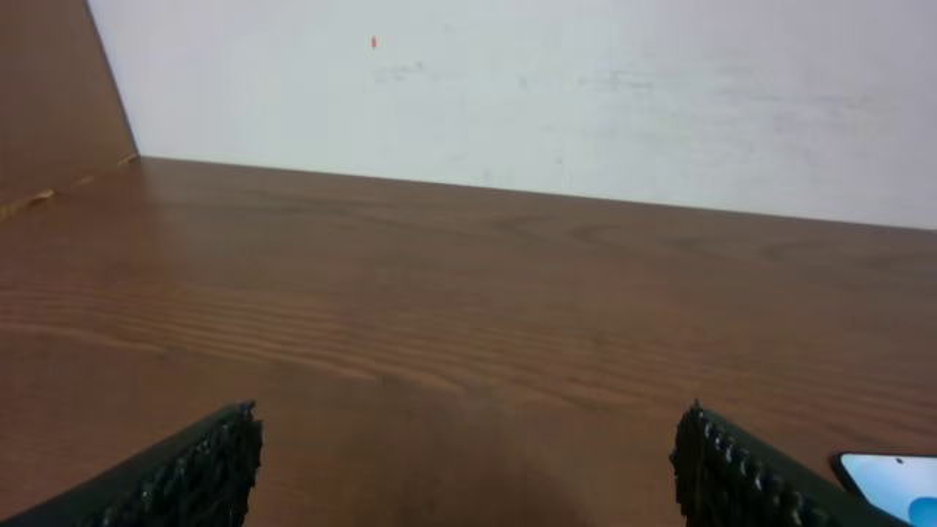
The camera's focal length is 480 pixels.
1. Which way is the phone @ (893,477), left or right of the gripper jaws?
Right for the phone @ (893,477).
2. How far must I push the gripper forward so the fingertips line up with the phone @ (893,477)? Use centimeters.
11.8 centimeters from the fingertips.
